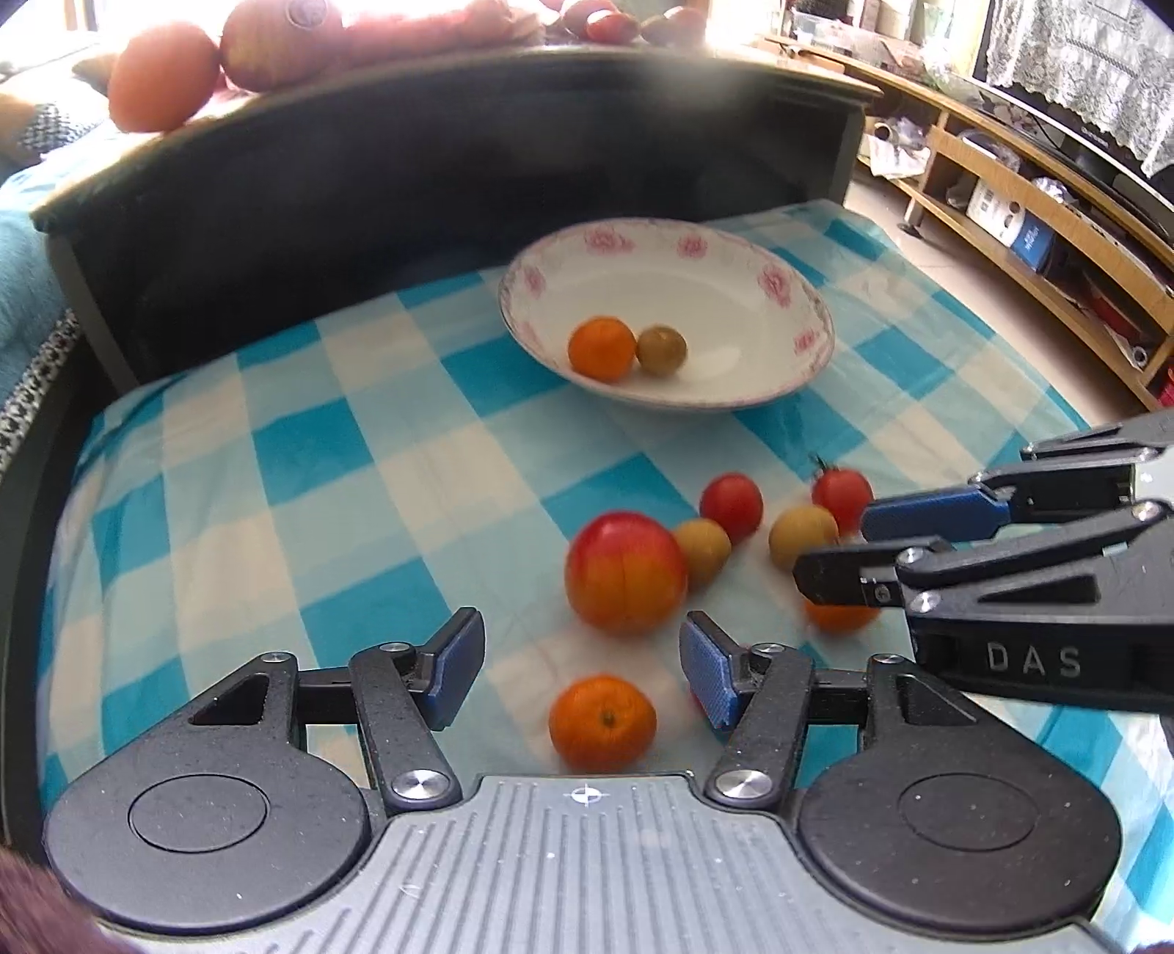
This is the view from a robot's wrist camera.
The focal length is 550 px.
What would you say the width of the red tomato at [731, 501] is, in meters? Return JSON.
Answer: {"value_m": 0.027}
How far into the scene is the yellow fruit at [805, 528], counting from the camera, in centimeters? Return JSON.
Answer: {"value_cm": 20.7}
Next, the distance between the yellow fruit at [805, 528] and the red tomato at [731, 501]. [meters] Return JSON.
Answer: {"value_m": 0.032}
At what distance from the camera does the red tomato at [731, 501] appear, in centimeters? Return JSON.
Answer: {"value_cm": 21.5}
